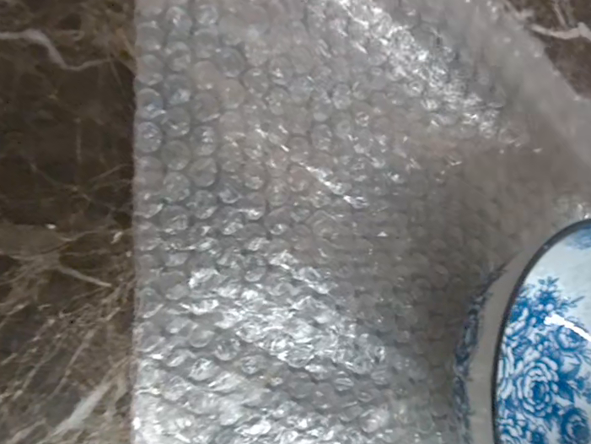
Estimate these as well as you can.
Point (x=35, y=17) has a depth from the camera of 7.1 in.
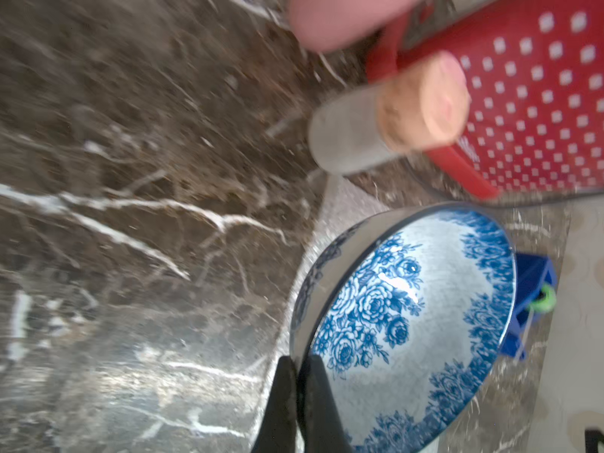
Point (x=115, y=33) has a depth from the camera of 6.3 in.
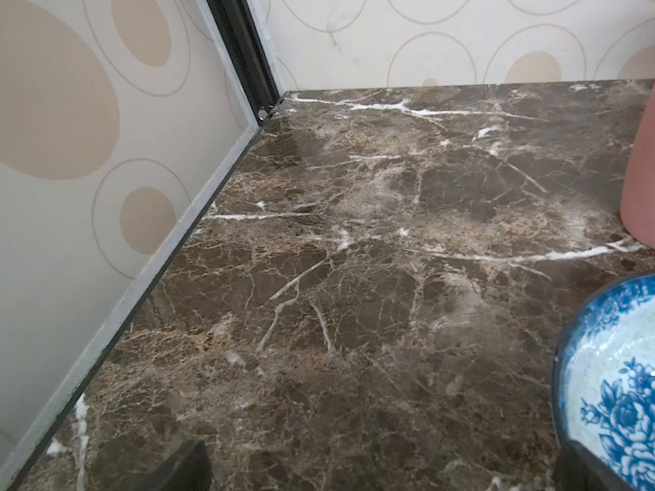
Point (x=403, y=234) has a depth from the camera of 9.4 in.
